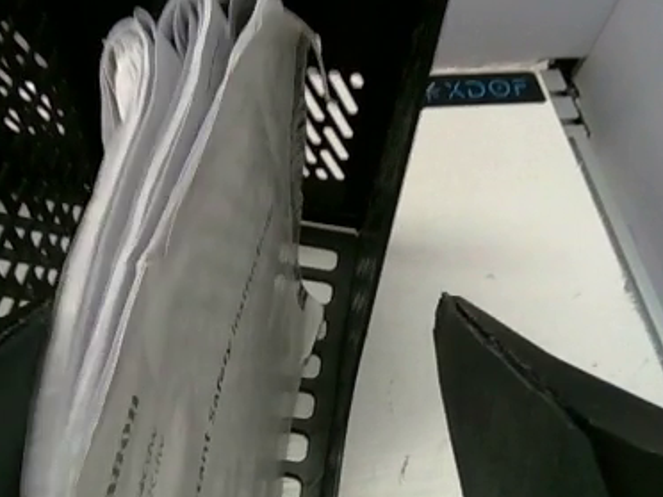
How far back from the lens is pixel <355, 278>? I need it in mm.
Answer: 404 mm from the camera.
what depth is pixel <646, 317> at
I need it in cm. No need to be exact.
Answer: Depth: 45 cm.
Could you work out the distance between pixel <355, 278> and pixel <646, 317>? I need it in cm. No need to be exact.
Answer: Somewhere around 19 cm.
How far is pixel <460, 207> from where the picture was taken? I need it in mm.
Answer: Approximately 472 mm.
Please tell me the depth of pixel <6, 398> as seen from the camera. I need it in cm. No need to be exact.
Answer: I'd estimate 11 cm.
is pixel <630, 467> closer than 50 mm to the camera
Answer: no
